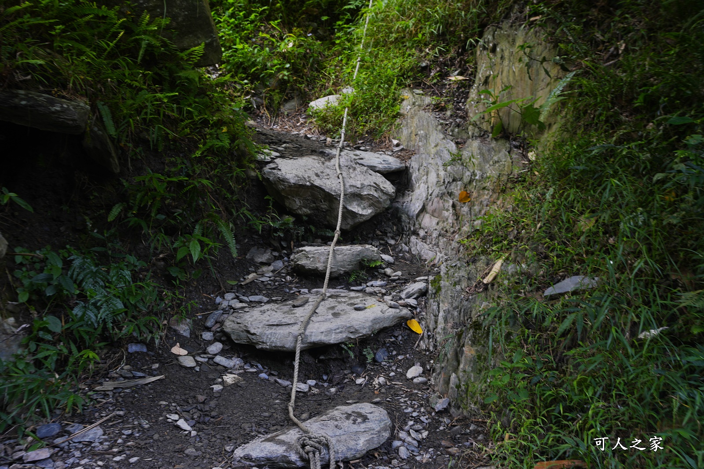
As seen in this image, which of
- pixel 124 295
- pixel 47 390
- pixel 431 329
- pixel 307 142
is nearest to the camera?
pixel 47 390

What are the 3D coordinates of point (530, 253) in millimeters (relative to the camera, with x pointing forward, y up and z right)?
(2637, -130, 1202)

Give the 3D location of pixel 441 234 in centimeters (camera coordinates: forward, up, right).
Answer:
(371, 0, 85)

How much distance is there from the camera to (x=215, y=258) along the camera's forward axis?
3.39 m

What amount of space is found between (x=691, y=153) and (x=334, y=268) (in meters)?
2.61

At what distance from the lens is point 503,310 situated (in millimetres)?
2500

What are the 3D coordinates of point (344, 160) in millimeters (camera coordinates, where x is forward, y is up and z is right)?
(4230, 797, -83)

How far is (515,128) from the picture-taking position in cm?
369

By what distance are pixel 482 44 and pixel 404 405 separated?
376 centimetres

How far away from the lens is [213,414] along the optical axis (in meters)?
2.44

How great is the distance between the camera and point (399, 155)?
452cm

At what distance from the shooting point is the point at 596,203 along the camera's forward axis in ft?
8.36

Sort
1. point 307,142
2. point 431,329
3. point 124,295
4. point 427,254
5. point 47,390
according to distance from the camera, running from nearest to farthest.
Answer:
point 47,390, point 124,295, point 431,329, point 427,254, point 307,142

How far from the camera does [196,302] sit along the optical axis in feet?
10.2

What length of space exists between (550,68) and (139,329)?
3.89m

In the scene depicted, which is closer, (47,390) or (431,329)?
(47,390)

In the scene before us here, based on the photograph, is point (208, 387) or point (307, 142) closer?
point (208, 387)

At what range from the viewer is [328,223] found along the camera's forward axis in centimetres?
394

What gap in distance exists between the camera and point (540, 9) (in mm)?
3580

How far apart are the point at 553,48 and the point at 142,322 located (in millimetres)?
3978

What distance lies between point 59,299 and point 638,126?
12.7ft

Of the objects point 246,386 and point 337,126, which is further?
point 337,126

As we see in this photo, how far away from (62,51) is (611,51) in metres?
4.04
